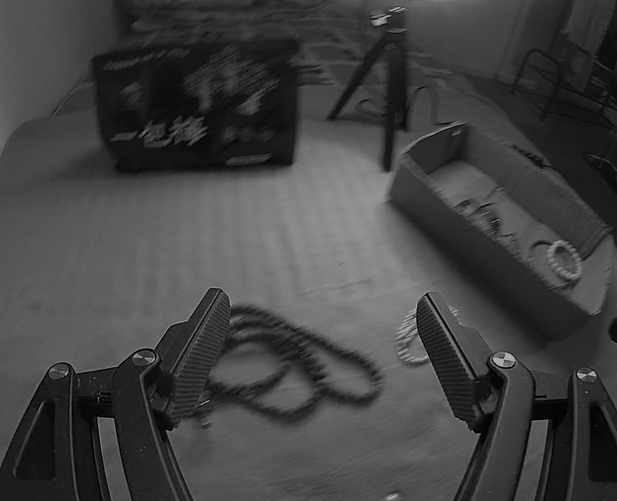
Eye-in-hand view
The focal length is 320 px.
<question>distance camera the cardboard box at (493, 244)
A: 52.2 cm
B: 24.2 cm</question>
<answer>B</answer>
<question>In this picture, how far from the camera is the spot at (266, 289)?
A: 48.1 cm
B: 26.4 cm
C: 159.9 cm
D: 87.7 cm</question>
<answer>B</answer>
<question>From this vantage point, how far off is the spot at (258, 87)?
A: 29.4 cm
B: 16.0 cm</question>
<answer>A</answer>
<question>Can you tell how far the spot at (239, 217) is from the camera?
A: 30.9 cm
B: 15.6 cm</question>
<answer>A</answer>
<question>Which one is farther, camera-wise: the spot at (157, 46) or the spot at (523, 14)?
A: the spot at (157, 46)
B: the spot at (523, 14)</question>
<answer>B</answer>
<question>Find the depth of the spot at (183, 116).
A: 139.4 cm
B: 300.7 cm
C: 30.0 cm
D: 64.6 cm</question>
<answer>C</answer>
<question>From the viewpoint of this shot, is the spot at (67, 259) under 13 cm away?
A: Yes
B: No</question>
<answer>B</answer>
